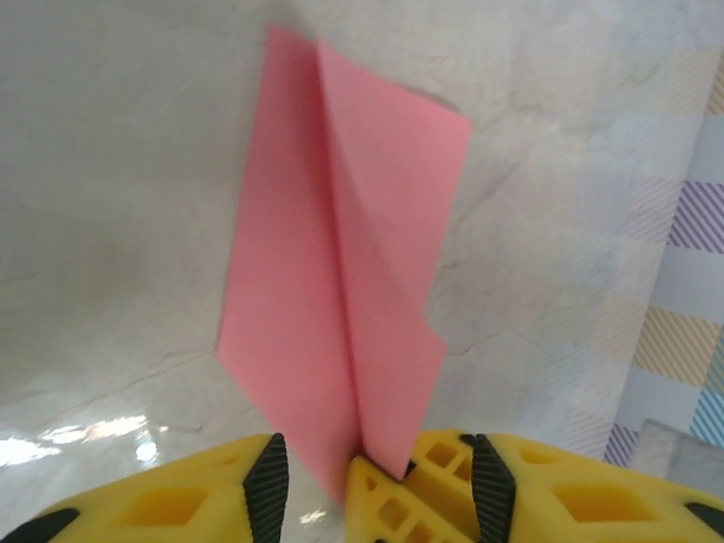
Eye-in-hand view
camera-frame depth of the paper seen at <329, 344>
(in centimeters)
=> about 16.7 cm
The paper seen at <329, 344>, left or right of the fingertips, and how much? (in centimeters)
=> 1.7 cm to the left
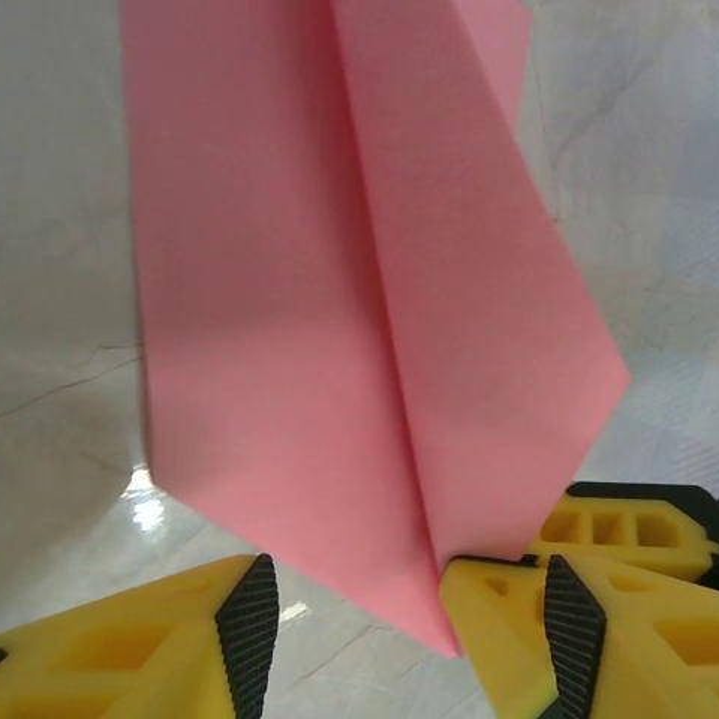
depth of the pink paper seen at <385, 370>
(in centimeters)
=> about 13.4 cm
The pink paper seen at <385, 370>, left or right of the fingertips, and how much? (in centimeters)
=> 0.5 cm to the left
